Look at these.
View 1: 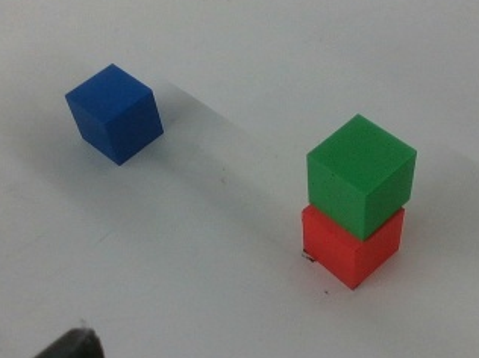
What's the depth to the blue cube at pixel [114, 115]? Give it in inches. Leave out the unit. 21.1
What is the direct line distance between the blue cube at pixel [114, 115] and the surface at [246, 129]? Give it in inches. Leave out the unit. 4.5
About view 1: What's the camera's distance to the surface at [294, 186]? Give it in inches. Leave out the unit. 21.4
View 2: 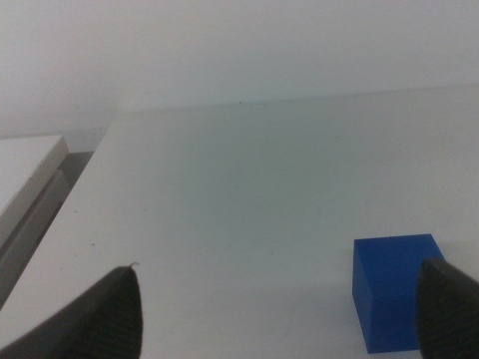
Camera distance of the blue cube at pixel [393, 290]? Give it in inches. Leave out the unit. 9.9
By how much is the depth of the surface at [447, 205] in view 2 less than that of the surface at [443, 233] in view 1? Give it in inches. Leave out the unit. 4.4
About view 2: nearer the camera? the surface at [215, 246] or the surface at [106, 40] surface at [215, 246]
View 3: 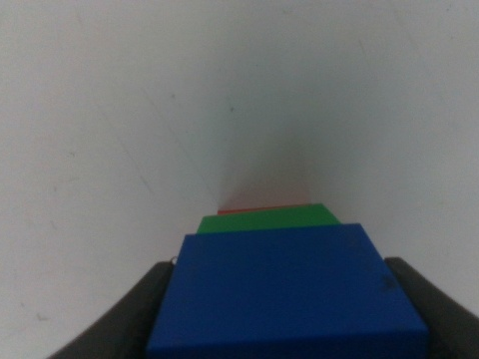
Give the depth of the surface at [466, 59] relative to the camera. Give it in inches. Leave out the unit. 8.7
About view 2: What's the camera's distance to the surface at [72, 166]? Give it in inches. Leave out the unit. 24.9
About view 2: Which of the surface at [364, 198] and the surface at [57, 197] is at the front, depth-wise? surface at [364, 198]
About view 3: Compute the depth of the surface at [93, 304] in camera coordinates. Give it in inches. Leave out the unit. 9.7
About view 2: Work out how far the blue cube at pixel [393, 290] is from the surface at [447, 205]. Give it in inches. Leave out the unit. 6.9
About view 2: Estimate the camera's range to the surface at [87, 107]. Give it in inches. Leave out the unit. 25.3
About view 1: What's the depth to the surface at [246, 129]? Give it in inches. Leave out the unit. 23.1
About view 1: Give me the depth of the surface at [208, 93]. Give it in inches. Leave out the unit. 24.4
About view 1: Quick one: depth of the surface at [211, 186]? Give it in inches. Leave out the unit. 21.6
